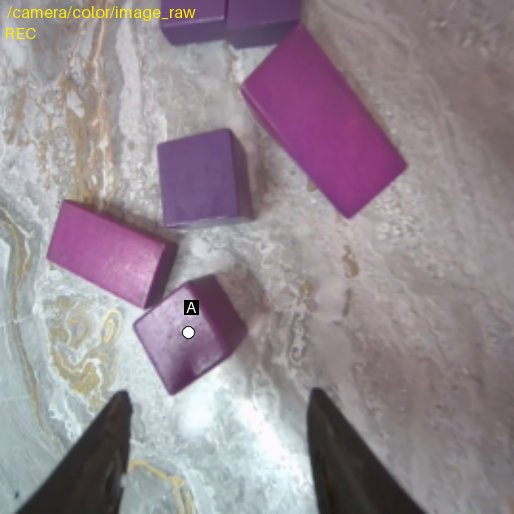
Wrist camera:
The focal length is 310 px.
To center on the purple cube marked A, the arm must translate left.
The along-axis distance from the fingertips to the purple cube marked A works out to 2.4 cm.
